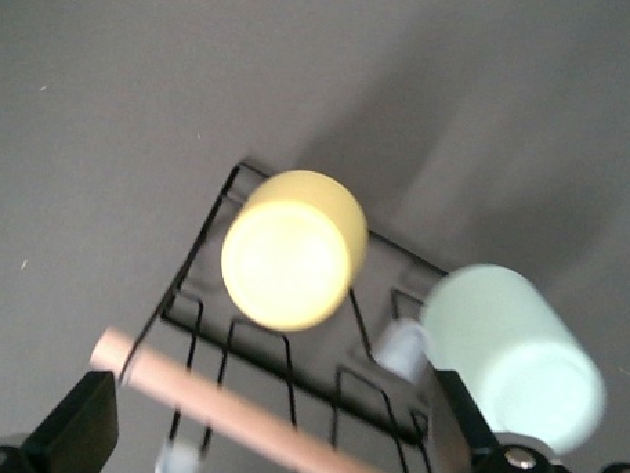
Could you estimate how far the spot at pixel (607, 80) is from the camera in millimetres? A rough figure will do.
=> 368
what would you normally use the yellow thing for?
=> it's normally used for drinking from.
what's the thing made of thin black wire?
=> a wire rack
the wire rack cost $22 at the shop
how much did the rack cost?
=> $22
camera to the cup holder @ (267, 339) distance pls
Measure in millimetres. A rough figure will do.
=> 409
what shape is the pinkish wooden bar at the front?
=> a long cylinder
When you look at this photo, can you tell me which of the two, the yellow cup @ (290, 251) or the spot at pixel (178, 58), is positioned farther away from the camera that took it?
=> spot at pixel (178, 58)
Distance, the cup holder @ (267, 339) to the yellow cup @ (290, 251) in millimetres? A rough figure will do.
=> 198
